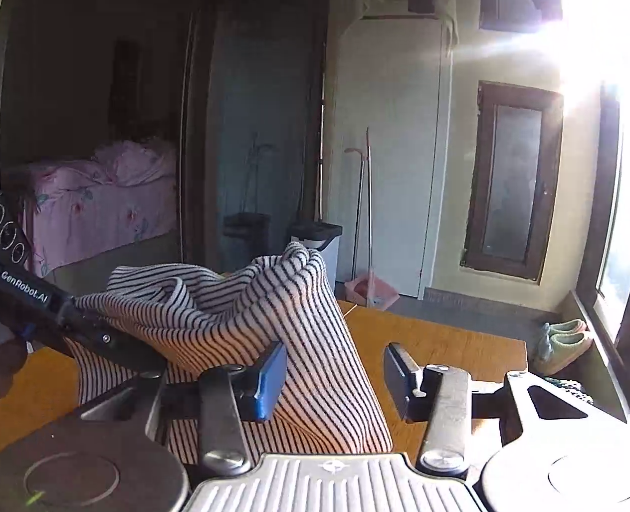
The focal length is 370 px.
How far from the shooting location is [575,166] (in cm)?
147.6

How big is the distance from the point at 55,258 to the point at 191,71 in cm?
102.4

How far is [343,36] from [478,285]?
1596 millimetres

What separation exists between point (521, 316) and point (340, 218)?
1163 mm

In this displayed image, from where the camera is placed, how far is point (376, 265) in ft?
6.81

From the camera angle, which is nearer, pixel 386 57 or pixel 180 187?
pixel 180 187

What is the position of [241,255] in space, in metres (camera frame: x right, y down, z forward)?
(-0.382, -0.002, 1.904)

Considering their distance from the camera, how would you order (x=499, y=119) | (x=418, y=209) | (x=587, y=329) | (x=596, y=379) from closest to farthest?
(x=596, y=379), (x=587, y=329), (x=499, y=119), (x=418, y=209)

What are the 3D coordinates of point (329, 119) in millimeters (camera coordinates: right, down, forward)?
(76, -774, 2002)

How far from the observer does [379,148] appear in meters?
1.92

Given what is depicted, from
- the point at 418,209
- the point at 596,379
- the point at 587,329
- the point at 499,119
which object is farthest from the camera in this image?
the point at 418,209

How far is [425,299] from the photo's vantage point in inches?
79.55

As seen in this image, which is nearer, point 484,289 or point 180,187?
point 180,187

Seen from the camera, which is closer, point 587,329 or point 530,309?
point 587,329

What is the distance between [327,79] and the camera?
1944 millimetres

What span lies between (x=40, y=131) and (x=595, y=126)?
2745mm

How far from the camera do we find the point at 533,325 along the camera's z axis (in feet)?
5.51

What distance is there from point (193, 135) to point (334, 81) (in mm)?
999

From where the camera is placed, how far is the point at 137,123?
185.5 centimetres

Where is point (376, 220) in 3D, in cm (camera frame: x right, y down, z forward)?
(33.7, -19.8, 201.8)

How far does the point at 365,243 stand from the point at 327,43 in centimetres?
118.2

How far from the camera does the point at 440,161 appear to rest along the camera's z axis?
1.80 meters

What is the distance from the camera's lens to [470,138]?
1.73 meters
